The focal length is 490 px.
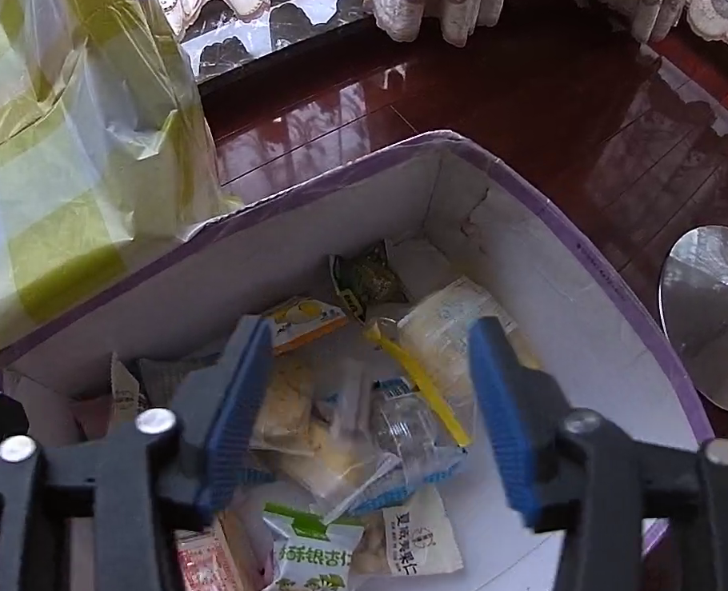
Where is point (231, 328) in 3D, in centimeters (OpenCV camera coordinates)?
(-9.1, 2.4, 33.2)

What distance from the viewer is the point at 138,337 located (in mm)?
281

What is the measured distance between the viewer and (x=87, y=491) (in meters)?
0.069

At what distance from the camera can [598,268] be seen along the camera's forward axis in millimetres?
240

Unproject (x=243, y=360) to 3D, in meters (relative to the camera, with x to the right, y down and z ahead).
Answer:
(-0.026, 0.015, 0.105)

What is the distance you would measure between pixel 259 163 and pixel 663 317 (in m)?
0.897

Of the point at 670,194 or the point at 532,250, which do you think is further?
the point at 670,194

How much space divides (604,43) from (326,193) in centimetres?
144.2

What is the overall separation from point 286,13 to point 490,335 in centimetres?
120.2

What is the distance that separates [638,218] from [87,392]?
1.098m

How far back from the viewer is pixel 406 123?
3.448 ft

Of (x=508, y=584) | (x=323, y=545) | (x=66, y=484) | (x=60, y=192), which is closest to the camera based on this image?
(x=66, y=484)

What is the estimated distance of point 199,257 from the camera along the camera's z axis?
0.829ft

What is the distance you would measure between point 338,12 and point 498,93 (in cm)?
45.2

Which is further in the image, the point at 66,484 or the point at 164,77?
the point at 164,77

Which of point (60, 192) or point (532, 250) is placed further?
point (532, 250)

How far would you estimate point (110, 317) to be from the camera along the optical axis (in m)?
0.248

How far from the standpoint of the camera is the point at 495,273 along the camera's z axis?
326 mm

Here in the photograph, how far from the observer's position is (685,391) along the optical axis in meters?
0.213

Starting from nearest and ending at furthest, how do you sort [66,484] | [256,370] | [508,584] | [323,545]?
[66,484]
[256,370]
[323,545]
[508,584]

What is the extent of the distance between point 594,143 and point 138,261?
1.148m

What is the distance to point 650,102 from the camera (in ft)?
3.878

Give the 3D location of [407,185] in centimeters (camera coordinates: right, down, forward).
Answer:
(2.7, -6.8, 29.9)
